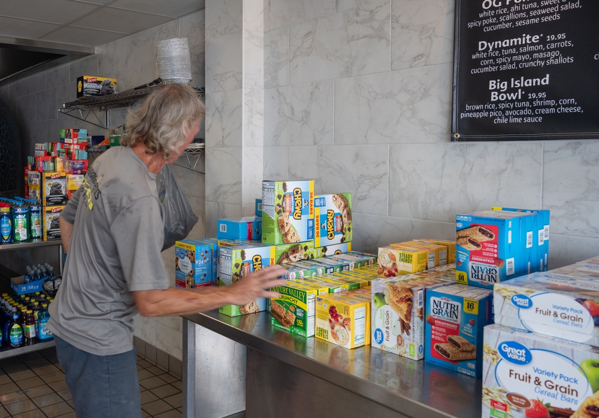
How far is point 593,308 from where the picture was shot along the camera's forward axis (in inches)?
39.6

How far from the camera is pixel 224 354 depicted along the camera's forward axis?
2244 millimetres

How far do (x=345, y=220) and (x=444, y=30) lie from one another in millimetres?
847

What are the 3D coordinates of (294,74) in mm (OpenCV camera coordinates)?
(-26, -688, 2699)

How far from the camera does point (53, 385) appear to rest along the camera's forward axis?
3.46 metres

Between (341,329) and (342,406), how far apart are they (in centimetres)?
41

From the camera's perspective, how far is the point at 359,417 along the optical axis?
1805 millimetres

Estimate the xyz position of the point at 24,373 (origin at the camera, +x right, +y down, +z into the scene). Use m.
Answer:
(-1.91, 1.14, 3.66)

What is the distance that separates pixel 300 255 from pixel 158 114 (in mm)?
800

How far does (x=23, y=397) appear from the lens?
3.27 m

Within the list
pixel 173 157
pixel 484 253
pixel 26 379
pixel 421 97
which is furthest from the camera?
pixel 26 379

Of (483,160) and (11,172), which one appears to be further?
(11,172)

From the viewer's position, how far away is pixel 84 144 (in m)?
4.03

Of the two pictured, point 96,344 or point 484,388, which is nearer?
point 484,388

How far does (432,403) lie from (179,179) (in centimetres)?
272

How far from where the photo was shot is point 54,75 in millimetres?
5262

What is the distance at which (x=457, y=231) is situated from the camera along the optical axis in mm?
1514

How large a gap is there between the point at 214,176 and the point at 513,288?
2.20 meters

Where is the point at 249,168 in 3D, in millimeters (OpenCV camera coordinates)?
(-271, -219, 2855)

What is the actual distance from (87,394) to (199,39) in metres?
2.29

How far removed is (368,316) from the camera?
63.4 inches

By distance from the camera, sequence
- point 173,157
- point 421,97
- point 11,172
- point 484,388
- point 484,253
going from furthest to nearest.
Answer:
point 11,172 > point 421,97 > point 173,157 > point 484,253 > point 484,388

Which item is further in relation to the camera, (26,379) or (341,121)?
(26,379)
